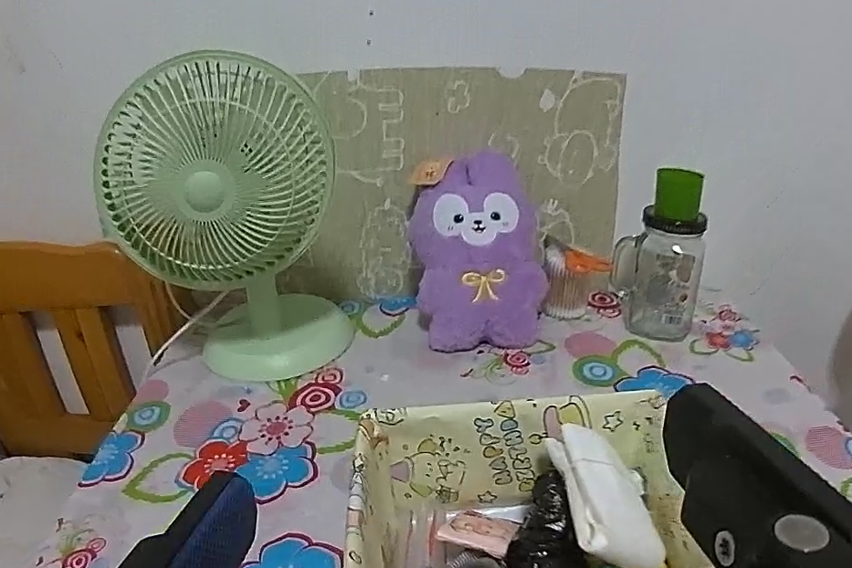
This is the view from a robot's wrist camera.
<question>Would the test x < width / 2 evaluate to true for the green lid?
a: no
b: yes</question>
<answer>a</answer>
<question>If pixels are streamed from the bottom row upward, does the purple plush arrive after the pink packet seen at 476,530?
a: no
b: yes</question>
<answer>b</answer>
<question>Looking at the front of a transparency of this image, is the pink packet seen at 476,530 on the right or left of the green lid?
a: left
b: right</question>
<answer>a</answer>
<question>For a vector drawn from the purple plush to the green desk fan in image coordinates, does its horizontal component point right or left?
a: left
b: right</question>
<answer>a</answer>
<question>For someone behind the camera facing the same way, is the green desk fan on their left-hand side?
a: no
b: yes</question>
<answer>b</answer>
<question>Scanning this image left to right, as in English, would you reach the folded white cloth seen at 606,509 before or after the centre?
a: after
b: before</question>
<answer>a</answer>
